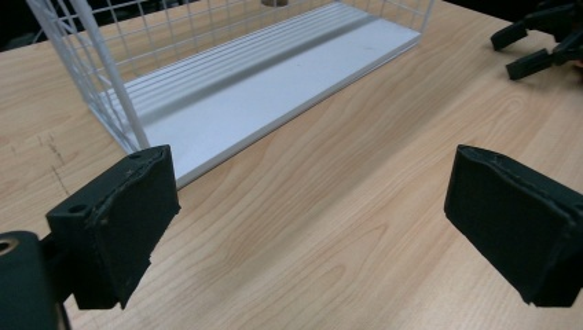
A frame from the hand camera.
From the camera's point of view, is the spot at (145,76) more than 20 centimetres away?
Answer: Yes
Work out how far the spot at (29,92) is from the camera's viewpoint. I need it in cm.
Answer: Its depth is about 32.3 centimetres.
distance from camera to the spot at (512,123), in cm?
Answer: Maybe 31.6 centimetres.
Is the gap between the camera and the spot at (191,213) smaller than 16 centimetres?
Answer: No
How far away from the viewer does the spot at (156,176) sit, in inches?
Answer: 3.1 inches from the camera.
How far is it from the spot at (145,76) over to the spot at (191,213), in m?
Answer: Close to 0.186 metres.
